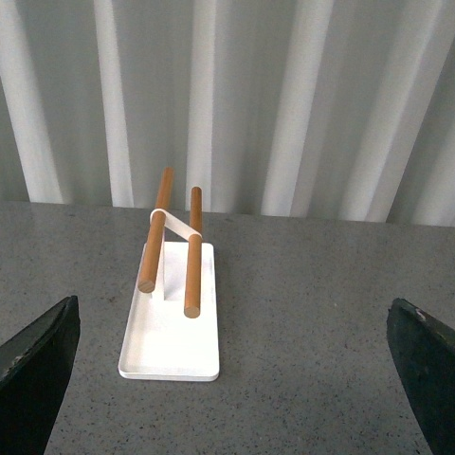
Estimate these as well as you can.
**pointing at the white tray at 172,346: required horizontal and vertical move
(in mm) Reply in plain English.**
Getting the TCP in line with the white tray at 172,346 takes 35mm to the left and 257mm down.

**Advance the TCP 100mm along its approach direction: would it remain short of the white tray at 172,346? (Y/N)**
Y

